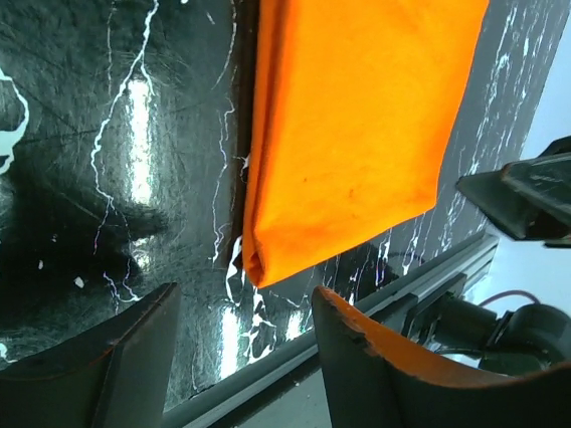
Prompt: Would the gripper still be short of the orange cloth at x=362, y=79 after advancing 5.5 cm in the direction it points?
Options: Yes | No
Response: Yes

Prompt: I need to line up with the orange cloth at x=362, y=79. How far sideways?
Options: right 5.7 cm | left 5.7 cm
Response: right 5.7 cm

